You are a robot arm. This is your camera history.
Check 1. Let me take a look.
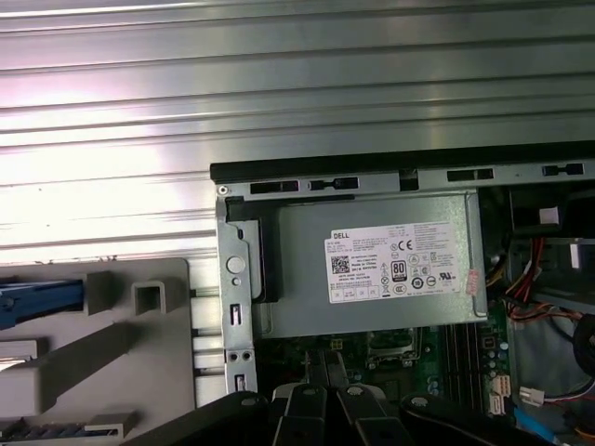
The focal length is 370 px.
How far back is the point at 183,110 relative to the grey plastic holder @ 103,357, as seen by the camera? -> roughly 62 mm
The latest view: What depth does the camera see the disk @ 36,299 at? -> roughly 267 mm
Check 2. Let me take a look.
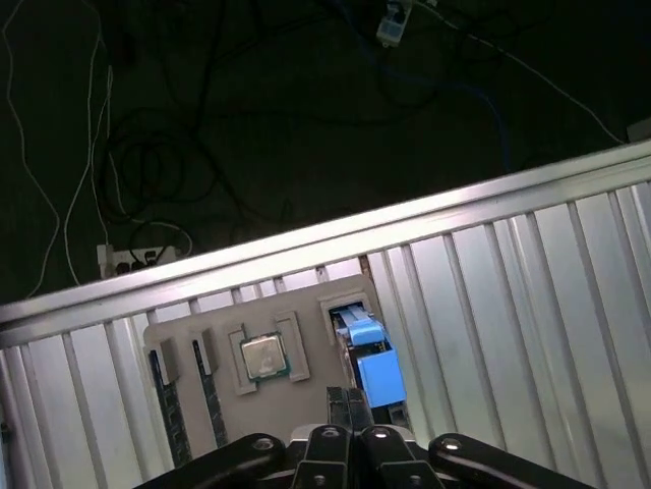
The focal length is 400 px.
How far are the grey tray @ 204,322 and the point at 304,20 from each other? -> roughly 1147 mm
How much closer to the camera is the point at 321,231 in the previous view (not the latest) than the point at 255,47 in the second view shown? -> 996 mm
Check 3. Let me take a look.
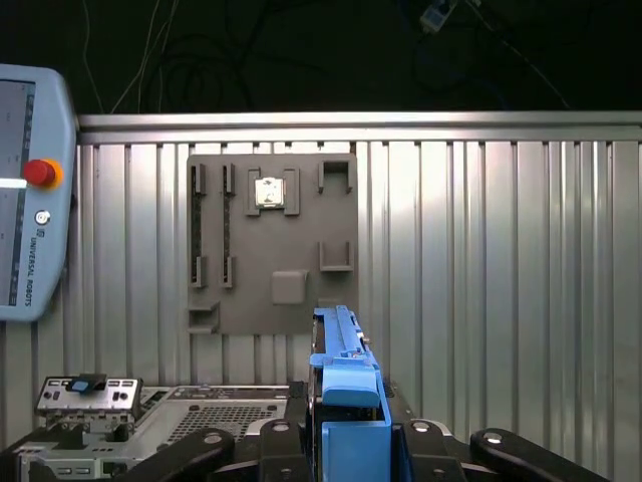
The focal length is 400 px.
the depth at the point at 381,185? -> roughly 490 mm
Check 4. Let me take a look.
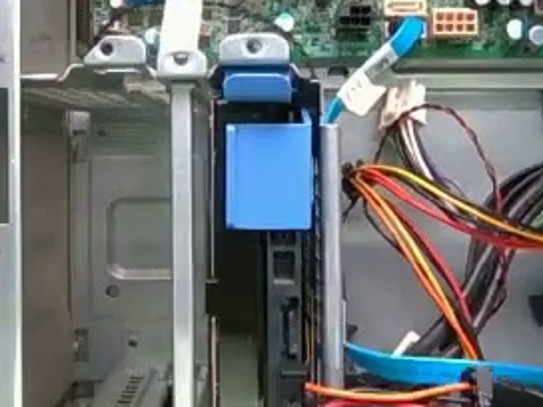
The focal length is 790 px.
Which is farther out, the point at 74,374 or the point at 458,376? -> the point at 74,374
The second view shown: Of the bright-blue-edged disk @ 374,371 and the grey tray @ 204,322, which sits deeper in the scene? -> the grey tray
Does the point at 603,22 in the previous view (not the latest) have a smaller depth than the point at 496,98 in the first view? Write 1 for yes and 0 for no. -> 0
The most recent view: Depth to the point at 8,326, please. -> roughly 187 mm
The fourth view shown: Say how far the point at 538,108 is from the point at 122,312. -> roughly 204 mm
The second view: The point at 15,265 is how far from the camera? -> roughly 1208 mm
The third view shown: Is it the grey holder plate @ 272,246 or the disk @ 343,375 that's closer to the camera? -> the disk
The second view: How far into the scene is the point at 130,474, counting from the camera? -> roughly 359 mm
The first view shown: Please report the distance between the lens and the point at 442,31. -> roughly 385 mm
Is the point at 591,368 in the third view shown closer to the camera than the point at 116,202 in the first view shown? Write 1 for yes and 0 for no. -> 0
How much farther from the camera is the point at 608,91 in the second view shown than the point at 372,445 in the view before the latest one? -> 1108 mm
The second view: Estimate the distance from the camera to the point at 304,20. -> roughly 1212 mm
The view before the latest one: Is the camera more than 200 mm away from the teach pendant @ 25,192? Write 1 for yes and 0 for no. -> 1
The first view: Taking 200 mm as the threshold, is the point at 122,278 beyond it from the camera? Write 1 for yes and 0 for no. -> 1
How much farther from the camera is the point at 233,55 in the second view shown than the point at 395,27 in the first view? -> 828 mm
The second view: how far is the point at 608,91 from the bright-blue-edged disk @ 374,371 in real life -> roughly 1438 mm
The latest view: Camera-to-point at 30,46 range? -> roughly 285 mm
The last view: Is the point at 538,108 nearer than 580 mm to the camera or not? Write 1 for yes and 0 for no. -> 1
